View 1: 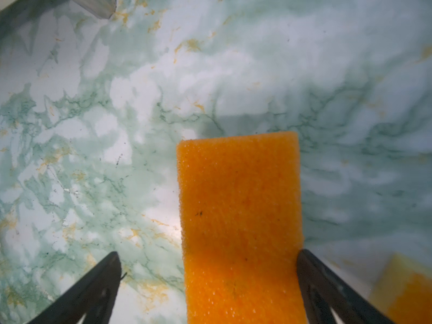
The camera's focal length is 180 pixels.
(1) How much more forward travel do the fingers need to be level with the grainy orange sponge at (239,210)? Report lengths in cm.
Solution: 0.8
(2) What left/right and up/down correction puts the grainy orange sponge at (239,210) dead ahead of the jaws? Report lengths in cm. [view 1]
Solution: right: 1.7, up: 2.4
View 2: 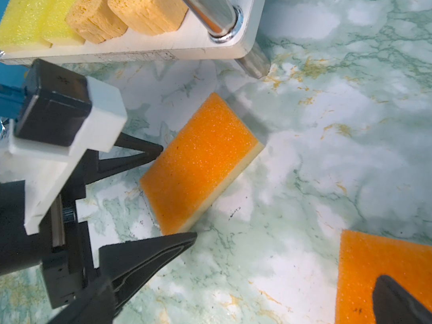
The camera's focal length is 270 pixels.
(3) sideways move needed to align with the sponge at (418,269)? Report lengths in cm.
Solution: right: 9.8
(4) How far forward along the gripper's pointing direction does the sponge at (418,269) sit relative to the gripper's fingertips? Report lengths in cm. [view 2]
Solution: 3.8
